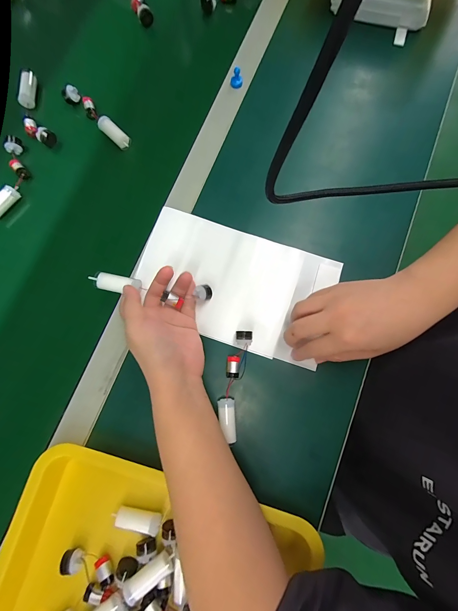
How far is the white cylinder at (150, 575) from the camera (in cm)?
29.1
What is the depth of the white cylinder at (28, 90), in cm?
43.3
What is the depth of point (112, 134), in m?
0.41
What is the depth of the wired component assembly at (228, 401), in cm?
34.3
